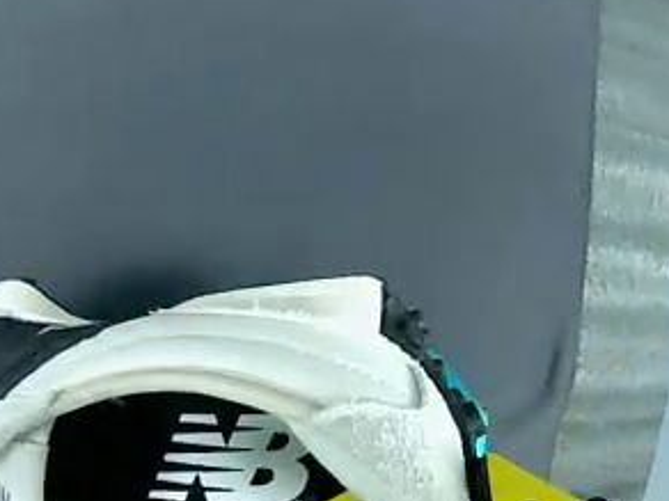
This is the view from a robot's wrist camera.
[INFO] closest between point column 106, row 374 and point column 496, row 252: Point column 106, row 374.
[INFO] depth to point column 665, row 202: 36.9 cm.
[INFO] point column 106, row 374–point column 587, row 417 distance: 41.3 cm.
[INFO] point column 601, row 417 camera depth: 37.8 cm.
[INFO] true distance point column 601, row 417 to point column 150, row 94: 48.4 cm.
